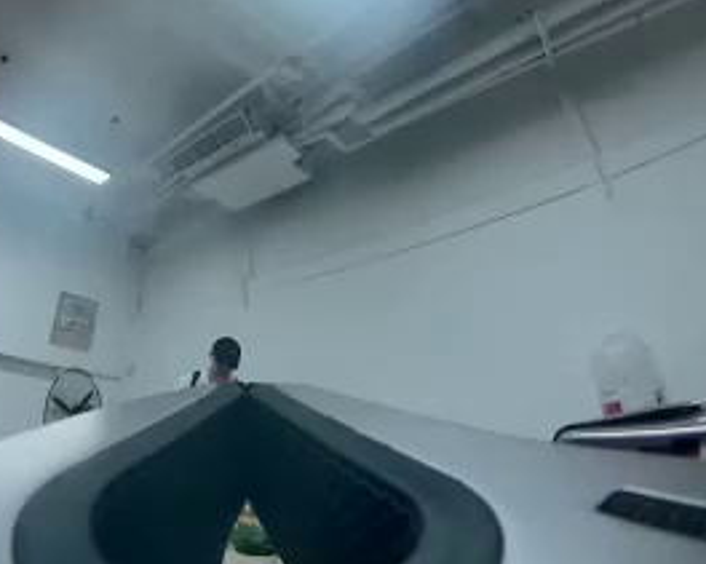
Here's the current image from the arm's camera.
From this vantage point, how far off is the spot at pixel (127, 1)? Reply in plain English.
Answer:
From the viewpoint of this photo, the spot at pixel (127, 1) is 1.91 metres away.
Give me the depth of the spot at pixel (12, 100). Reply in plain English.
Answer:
Relative to the camera, the spot at pixel (12, 100) sits at a depth of 2.42 metres.
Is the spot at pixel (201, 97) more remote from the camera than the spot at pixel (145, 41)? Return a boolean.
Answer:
True
